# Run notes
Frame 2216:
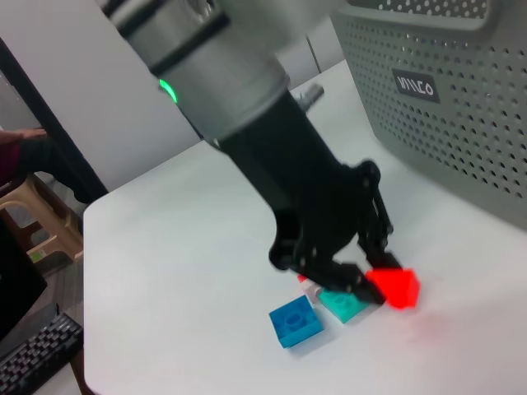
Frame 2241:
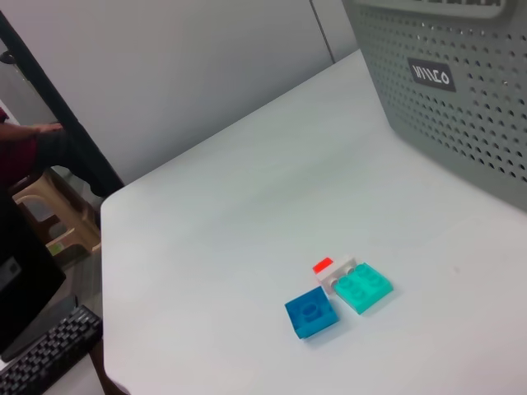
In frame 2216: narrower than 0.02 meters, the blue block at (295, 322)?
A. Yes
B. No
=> B.
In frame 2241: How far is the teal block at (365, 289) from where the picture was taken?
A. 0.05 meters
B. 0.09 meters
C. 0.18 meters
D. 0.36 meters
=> D.
